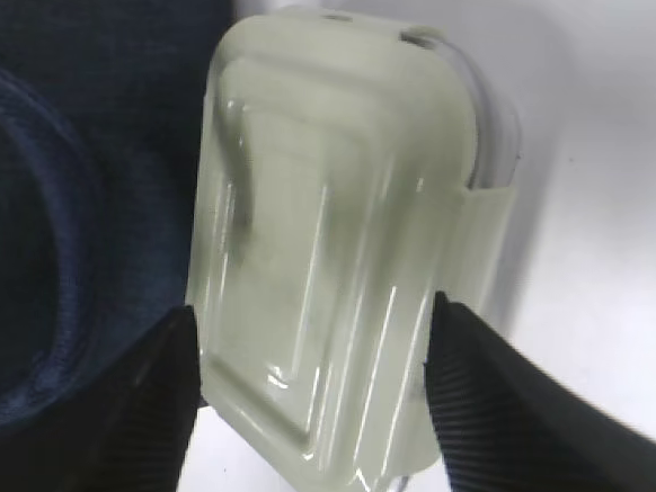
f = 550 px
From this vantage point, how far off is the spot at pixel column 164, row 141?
around 22.9 cm

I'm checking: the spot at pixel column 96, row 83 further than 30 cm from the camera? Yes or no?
no

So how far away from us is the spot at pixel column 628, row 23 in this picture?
around 16.7 cm

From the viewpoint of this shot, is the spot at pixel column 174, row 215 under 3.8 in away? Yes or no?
no

